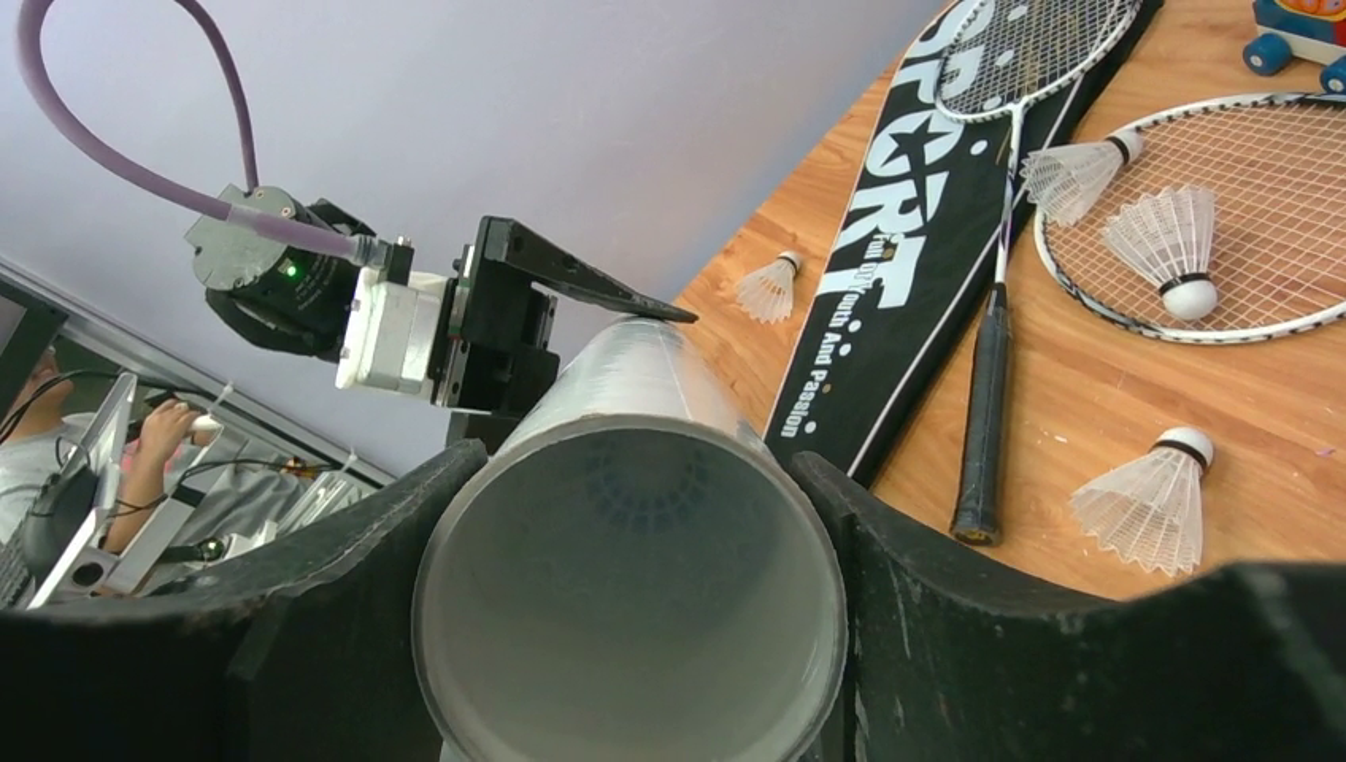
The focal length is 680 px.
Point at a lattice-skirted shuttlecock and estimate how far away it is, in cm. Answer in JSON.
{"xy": [1067, 173], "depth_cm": 50.4}
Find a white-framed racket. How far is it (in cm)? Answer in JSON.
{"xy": [1254, 146], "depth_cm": 46.3}
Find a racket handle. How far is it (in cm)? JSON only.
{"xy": [973, 527], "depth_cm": 42.4}
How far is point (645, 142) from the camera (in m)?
0.82
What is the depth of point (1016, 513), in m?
0.44
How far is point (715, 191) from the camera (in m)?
0.88
